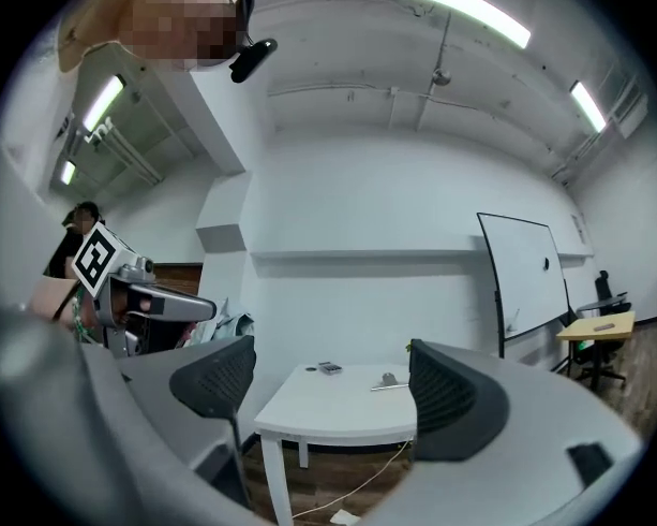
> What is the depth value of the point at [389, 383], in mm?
Approximately 581 mm.
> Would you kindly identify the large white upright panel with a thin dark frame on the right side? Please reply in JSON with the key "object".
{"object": "whiteboard"}
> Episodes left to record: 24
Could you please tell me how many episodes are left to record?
There are 24 episodes left to record.
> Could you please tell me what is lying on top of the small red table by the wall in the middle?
The table by the wall in the middle is actually white rather than red, and it has a few small items on it, including a grey box-like object.
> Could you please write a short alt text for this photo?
A fisheye view of a white-walled room with a small white table, dark chairs and a whiteboard on a stand.
